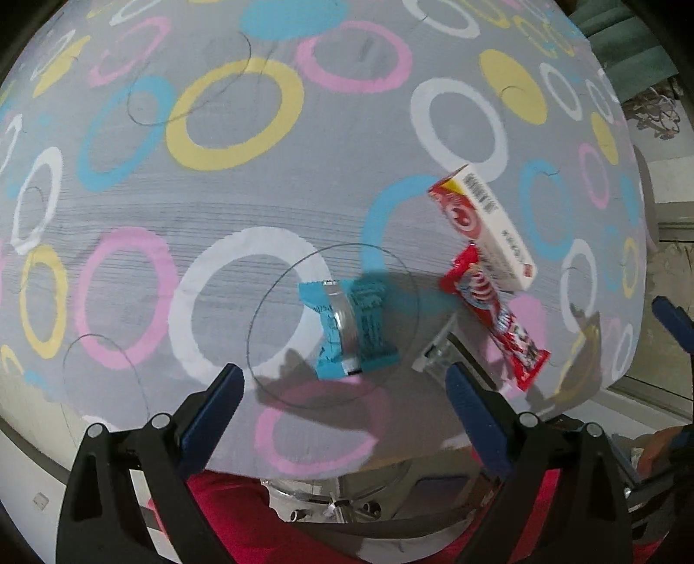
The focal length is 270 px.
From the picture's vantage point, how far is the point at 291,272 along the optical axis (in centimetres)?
16.4

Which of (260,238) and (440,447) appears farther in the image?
(440,447)

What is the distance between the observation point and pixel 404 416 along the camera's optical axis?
187 mm

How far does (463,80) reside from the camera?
0.579 ft

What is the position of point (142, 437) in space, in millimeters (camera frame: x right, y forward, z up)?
(-62, 55, -45)

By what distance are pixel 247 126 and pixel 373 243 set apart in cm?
12.1

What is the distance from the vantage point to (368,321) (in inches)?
5.74

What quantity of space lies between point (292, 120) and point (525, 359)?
0.241 metres

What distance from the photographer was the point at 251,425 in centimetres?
16.6

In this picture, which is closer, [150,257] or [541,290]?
[150,257]

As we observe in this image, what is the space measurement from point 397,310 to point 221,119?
0.185 meters

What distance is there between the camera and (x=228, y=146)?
149 millimetres

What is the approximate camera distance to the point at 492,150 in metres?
0.187

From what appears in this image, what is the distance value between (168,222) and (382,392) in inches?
7.45

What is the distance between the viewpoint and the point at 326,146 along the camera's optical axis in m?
0.162

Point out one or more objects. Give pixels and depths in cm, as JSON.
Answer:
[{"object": "blue wrapper", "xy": [347, 329], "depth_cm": 14.2}]

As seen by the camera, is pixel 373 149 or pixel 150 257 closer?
pixel 150 257

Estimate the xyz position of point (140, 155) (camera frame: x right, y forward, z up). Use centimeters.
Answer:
(-15.0, 13.4, 10.0)
